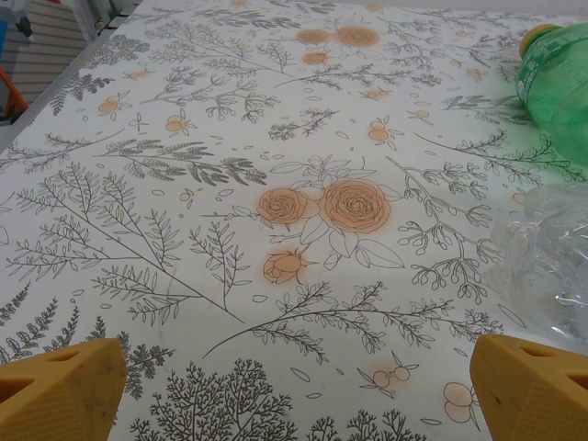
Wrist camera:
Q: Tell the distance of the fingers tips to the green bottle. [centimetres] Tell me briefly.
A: Around 22.4 centimetres to the green bottle.
